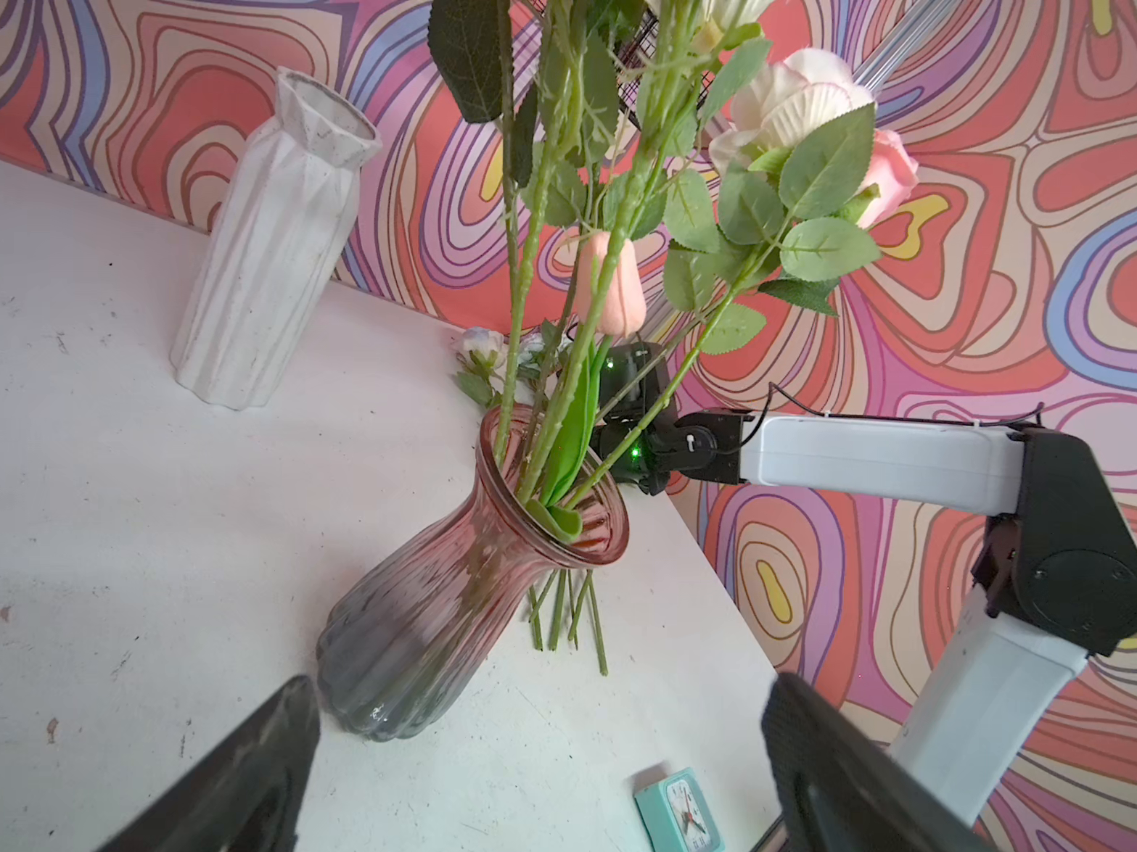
Which one is less deep in the scene, the white vase or the teal clock? Tell me briefly. The white vase, by the look of it.
